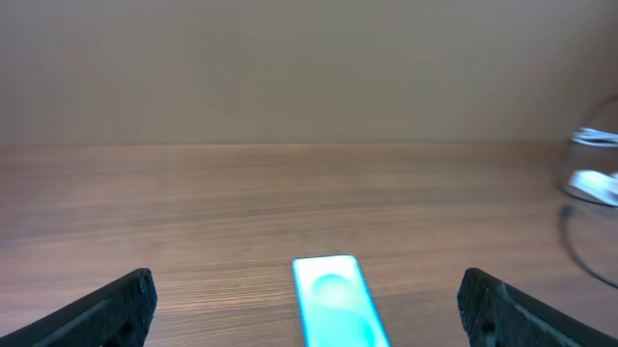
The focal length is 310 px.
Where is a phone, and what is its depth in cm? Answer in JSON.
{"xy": [342, 323], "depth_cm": 27.5}
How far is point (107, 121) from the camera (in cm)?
55.4
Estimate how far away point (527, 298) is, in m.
0.07
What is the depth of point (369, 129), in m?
0.65
